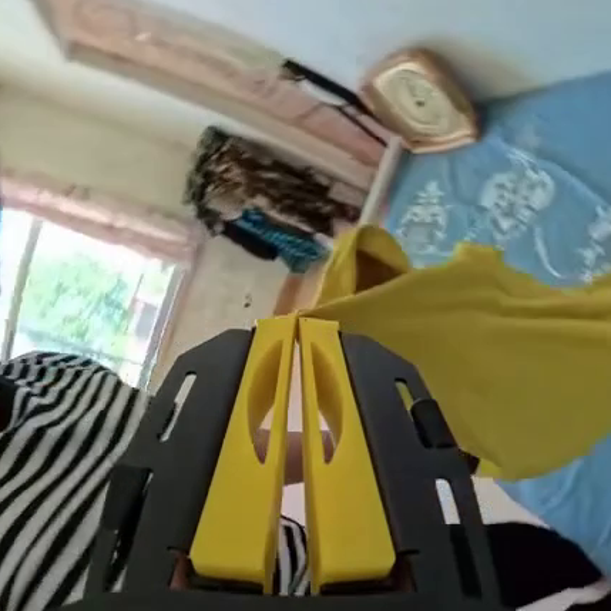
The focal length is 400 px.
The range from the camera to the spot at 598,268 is 645 millimeters.
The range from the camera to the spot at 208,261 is 3401 millimeters.
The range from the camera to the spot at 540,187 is 835 millimeters.
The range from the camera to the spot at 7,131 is 2654 millimeters.
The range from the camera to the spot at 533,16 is 668 millimeters.
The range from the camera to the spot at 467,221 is 1051 millimeters.
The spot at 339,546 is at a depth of 60 millimeters.
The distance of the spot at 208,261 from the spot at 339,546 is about 3473 millimeters.
